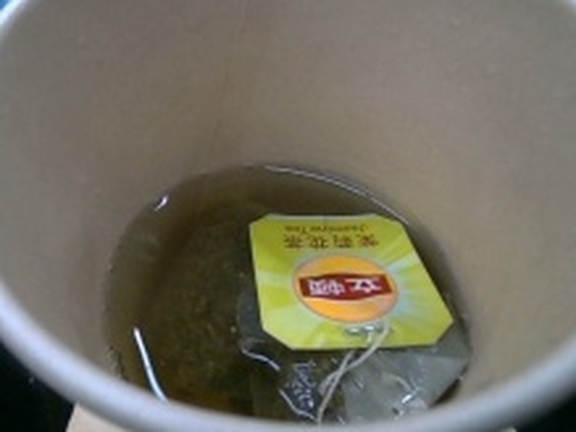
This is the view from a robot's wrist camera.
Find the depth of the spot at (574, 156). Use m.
I'd estimate 0.081 m.
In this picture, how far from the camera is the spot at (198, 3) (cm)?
Roughly 9.8 cm from the viewpoint.
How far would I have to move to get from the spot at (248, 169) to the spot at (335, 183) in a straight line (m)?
approx 0.023 m
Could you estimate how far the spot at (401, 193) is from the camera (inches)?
Depth: 5.2 in.
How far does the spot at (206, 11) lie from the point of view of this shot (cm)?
Maybe 10.0 cm.
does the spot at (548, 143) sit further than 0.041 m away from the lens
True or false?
true
